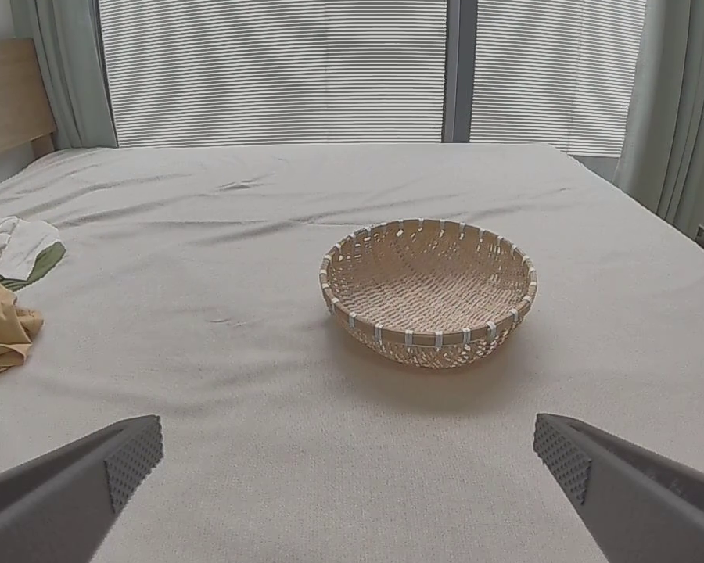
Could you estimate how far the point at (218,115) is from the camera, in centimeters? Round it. 143 cm
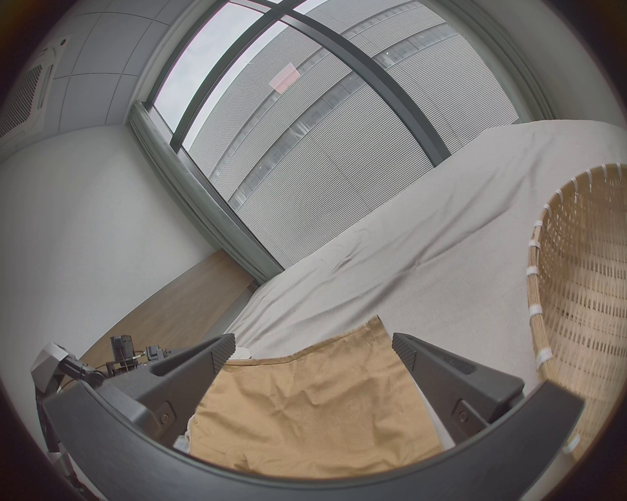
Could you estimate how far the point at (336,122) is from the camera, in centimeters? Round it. 89 cm
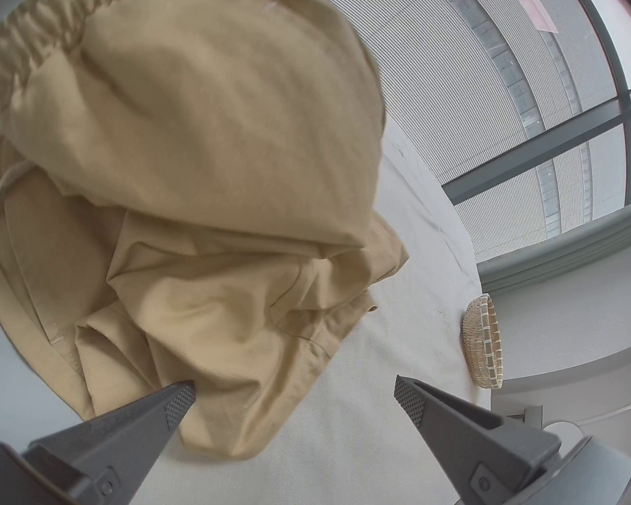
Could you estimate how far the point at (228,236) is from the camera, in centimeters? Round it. 8 cm
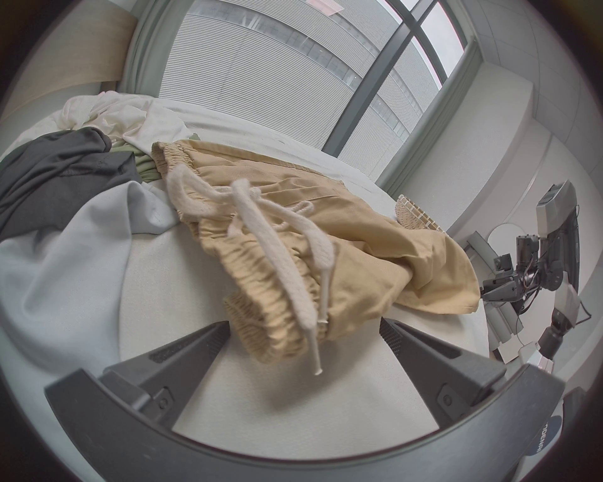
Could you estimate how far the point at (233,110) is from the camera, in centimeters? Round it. 84 cm
